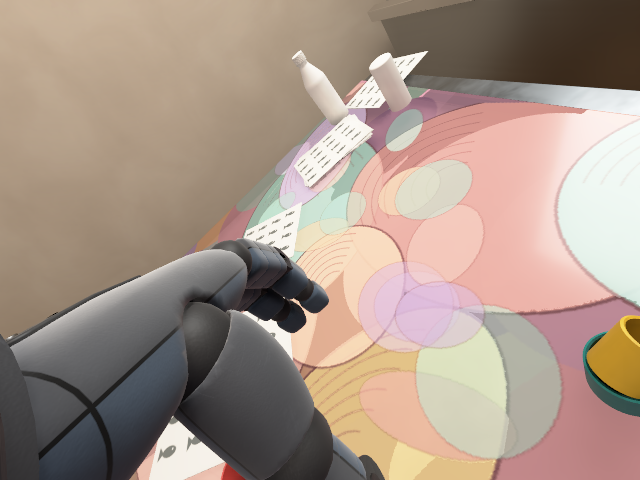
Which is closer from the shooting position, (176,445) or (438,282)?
(438,282)

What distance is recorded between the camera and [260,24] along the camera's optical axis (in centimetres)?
116.8

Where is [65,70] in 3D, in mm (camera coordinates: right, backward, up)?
(-922, -1042, 614)

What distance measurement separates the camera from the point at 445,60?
1.03 metres

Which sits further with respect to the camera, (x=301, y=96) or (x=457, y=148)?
(x=301, y=96)

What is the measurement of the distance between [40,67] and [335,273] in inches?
51.53

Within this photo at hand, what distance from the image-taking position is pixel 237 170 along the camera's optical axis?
1.43 m

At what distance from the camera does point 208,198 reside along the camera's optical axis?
4.758 ft

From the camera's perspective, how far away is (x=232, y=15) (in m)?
1.12

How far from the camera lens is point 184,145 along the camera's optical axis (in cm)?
129.4

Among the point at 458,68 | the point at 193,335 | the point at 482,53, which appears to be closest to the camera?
the point at 193,335

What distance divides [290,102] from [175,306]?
1455 mm

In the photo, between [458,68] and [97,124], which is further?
[97,124]

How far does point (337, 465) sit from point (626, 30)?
2.934 feet

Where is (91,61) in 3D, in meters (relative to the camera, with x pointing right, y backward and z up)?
(-0.837, -1.053, 0.654)

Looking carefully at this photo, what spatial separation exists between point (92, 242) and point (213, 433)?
5.510 ft

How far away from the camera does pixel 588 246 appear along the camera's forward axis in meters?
0.32

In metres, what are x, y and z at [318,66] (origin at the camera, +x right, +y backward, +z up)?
(-0.007, -1.319, 0.796)

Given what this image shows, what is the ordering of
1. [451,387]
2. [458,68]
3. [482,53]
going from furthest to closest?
[458,68] → [482,53] → [451,387]

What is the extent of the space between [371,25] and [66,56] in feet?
3.99

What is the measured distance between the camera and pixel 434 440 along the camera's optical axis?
0.31 m

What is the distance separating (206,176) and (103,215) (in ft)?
1.62

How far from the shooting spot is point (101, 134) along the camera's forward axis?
1171mm
